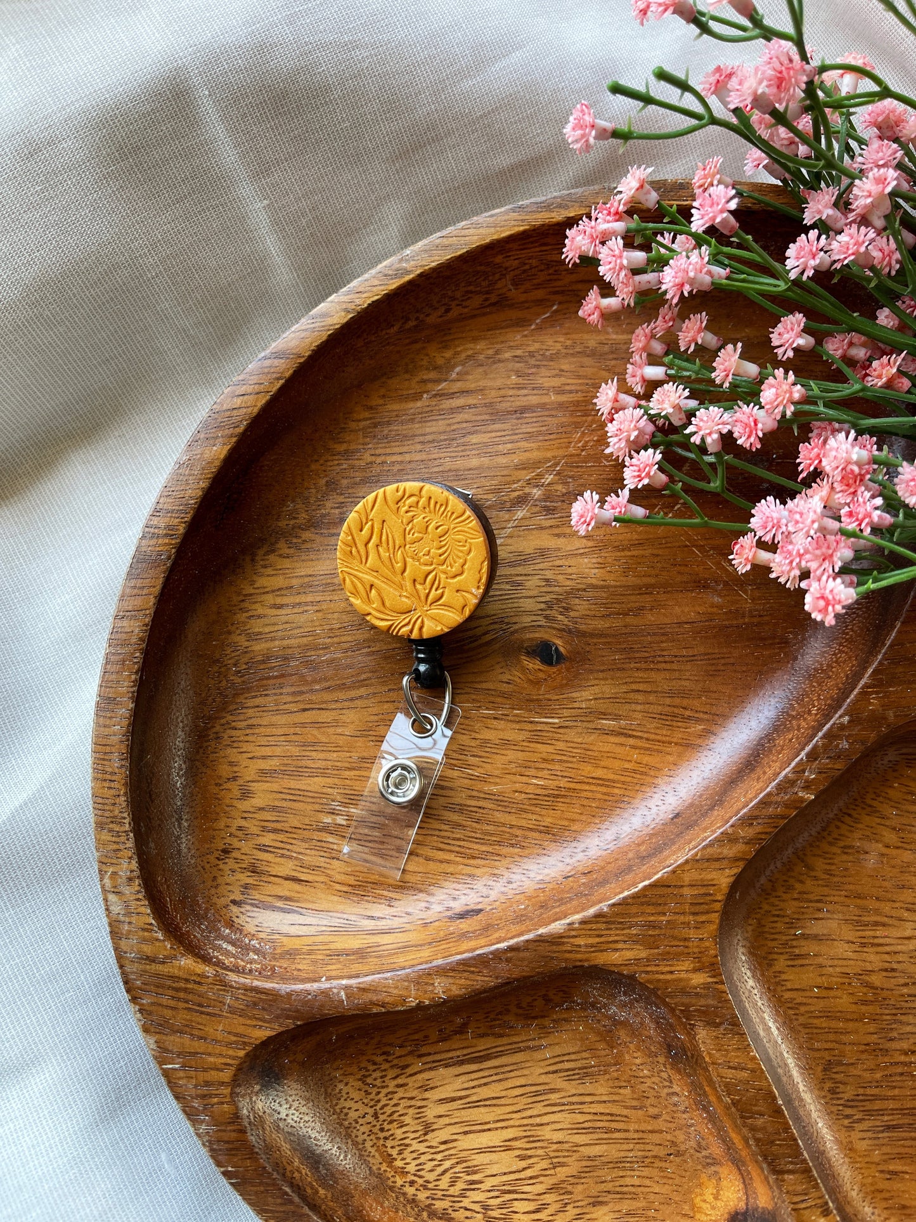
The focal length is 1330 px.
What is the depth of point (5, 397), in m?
0.345
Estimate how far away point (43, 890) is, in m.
0.346
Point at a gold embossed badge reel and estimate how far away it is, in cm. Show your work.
Position in the image: (414, 602)
Endpoints: (392, 872), (425, 484)
Span in pixels = √((425 - 392)² + (872 - 484)²) = 389 px
Real span ≈ 8.5 cm
Depth = focal length × real span / span in pixels = 1330 × 8.5 / 389 = 29.1 cm
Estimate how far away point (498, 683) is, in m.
0.306
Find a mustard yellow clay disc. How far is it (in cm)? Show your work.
Position in the image: (414, 560)
Endpoints: (373, 493), (454, 627)
Span in pixels = √((454 - 373)² + (627 - 493)²) = 157 px
Real span ≈ 3.4 cm
Depth = focal length × real span / span in pixels = 1330 × 3.4 / 157 = 28.8 cm
